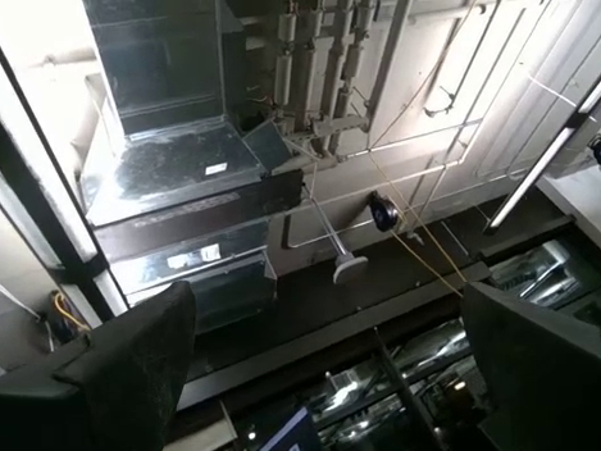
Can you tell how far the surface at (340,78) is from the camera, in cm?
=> 239.5 cm.
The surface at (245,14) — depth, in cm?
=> 183.3 cm.
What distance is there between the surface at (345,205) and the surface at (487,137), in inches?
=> 53.9 in.
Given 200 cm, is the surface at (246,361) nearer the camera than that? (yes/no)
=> No.
